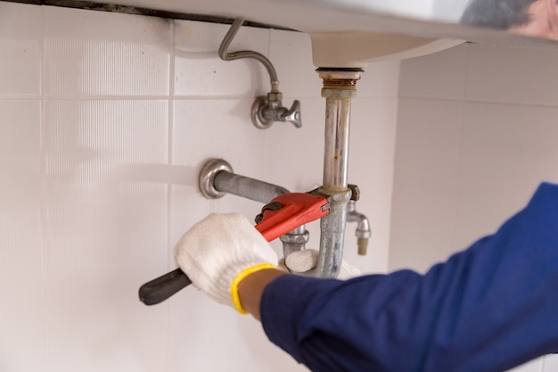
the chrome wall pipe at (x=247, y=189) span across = 0.04 m.
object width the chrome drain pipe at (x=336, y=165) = 0.03 m.
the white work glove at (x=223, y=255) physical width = 0.11 m.
